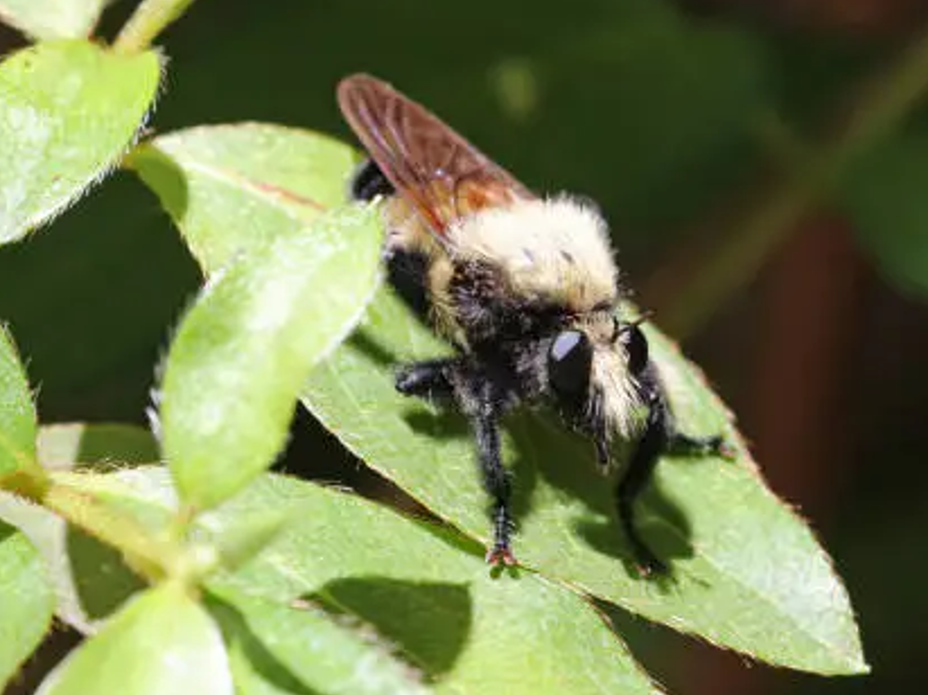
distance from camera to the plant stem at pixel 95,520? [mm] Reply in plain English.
Along the camera's viewing axis, the plant stem at pixel 95,520 is 108 mm out.

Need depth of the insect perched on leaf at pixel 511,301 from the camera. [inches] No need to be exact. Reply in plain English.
In camera coordinates, the insect perched on leaf at pixel 511,301 has a depth of 5 in.

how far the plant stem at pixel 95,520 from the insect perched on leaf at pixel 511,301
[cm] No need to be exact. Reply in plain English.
The distance of the plant stem at pixel 95,520 from the insect perched on leaf at pixel 511,301 is about 4 cm.

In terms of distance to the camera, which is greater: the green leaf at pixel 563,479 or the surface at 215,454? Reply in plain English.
Of the green leaf at pixel 563,479 and the surface at 215,454, the one with the larger depth is the green leaf at pixel 563,479.

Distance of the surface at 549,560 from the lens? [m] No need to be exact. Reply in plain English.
From the lens, the surface at 549,560 is about 0.12 m away.

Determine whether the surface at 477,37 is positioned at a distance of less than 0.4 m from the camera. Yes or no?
yes

